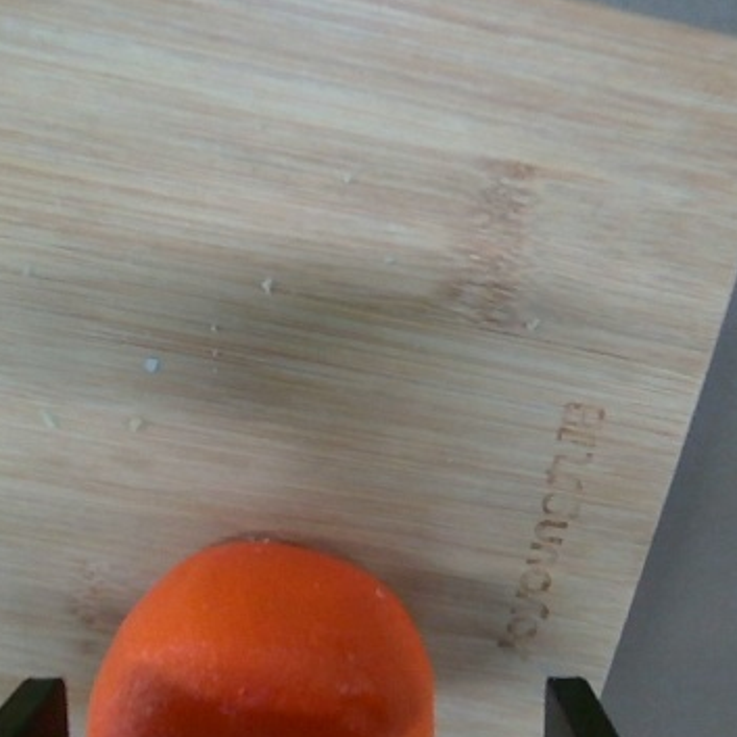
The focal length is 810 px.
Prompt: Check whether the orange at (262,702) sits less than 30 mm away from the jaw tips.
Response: Yes

